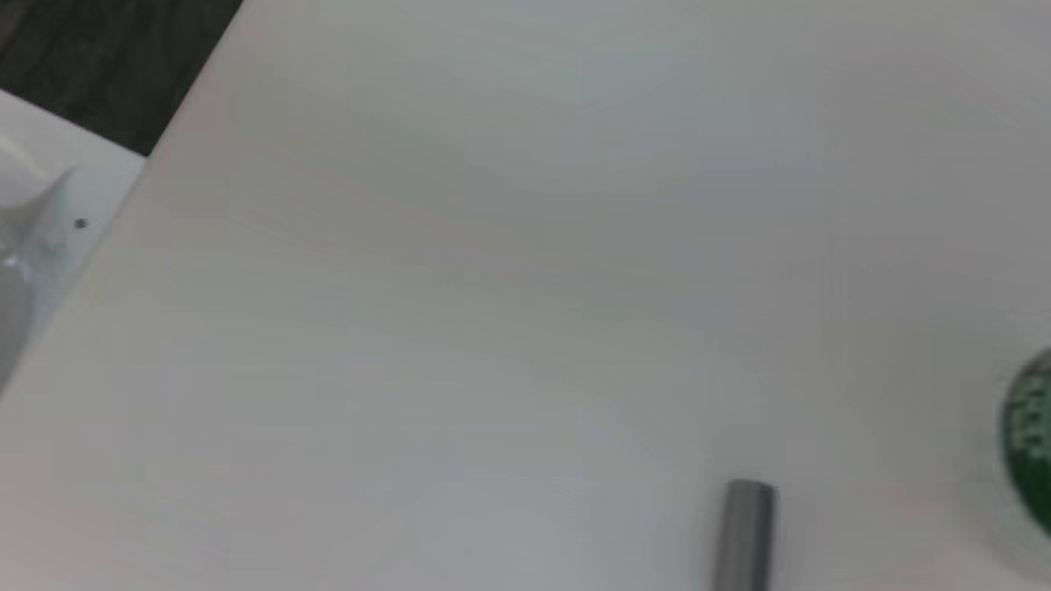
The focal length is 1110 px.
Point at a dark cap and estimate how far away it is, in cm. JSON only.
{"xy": [751, 501], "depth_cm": 28.9}
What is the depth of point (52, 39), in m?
1.266
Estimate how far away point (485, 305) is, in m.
0.302
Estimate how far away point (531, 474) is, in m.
0.288
